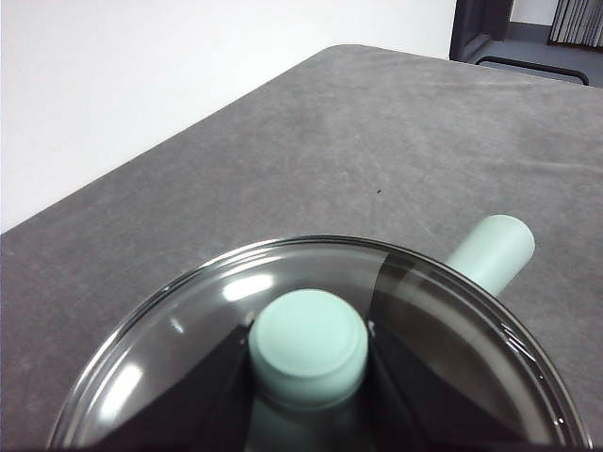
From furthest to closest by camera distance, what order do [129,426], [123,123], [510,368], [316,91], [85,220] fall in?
[316,91]
[123,123]
[85,220]
[510,368]
[129,426]

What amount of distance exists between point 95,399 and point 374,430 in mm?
91

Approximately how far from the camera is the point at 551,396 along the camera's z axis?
13.4cm

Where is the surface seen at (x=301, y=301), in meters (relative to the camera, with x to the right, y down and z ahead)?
(-0.002, 0.020, 0.114)

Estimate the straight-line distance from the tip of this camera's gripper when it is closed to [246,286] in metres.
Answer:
0.06

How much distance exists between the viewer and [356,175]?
480mm

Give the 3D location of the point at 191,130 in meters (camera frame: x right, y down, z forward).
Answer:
(-0.157, -0.129, 0.577)

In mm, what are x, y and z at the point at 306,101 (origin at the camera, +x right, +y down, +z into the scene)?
(-3, -183, 626)

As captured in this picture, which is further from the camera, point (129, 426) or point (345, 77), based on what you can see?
point (345, 77)

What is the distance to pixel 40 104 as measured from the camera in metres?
0.43

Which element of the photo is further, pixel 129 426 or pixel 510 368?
pixel 510 368

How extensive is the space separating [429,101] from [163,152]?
0.37 metres

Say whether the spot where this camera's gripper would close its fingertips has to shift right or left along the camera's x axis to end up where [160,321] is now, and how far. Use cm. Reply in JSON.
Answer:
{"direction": "left", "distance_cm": 5.6}

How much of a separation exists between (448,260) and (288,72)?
56.1 cm

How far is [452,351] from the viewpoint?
6.00 inches

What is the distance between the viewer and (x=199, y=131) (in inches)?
22.59

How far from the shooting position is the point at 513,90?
2.017 ft

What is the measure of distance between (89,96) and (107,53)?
5.0 centimetres

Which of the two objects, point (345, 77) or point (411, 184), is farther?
point (345, 77)

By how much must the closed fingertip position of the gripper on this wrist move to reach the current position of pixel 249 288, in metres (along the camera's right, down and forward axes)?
(-0.025, -0.004, 0.052)

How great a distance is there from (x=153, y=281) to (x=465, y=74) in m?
0.55

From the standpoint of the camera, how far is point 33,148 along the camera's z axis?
17.12 inches

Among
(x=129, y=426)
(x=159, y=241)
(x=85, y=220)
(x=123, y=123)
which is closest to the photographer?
(x=129, y=426)

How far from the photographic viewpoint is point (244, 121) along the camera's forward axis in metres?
0.59

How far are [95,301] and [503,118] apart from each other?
51.6cm

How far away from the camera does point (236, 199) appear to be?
0.46 m

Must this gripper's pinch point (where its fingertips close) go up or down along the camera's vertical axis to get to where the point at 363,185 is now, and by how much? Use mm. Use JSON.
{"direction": "up", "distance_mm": 75}
